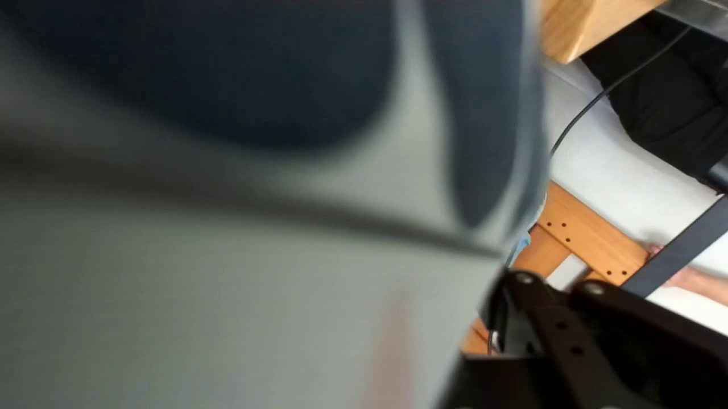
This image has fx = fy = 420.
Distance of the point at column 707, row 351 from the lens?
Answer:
The depth is 4.2 inches.
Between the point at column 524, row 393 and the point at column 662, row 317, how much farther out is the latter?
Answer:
by 1.2 inches
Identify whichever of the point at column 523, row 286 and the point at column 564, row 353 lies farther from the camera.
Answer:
The point at column 523, row 286 is further away.
